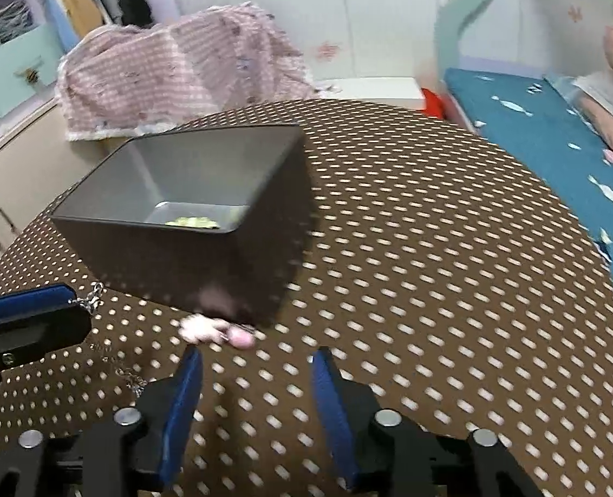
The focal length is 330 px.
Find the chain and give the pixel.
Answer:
(126,376)

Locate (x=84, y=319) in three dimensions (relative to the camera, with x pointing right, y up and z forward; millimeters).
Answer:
(-88, -28, 110)

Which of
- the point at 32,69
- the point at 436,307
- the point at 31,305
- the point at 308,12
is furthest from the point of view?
the point at 308,12

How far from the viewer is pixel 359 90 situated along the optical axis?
1246mm

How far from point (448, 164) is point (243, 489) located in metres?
0.26

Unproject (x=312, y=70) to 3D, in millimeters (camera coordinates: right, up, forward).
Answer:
(52, 818, 1379)

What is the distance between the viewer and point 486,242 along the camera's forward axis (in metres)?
0.19

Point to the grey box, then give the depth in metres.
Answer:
[201,243], 0.127 metres

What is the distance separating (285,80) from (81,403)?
50.02 inches

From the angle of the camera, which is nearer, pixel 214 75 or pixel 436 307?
pixel 436 307

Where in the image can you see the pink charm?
(215, 332)

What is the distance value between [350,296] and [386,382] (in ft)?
0.17

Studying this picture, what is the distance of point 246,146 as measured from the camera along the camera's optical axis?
19.8 centimetres

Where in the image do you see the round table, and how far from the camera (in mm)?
(445,297), 165 mm

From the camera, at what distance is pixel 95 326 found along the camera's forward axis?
0.18m

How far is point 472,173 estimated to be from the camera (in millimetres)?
239

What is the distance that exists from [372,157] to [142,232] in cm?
20.0

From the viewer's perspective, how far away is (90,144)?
3.085 feet

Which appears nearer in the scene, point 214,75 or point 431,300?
point 431,300

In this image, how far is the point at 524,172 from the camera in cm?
23.3

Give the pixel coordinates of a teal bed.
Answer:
(581,178)

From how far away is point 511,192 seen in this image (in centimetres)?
21.7
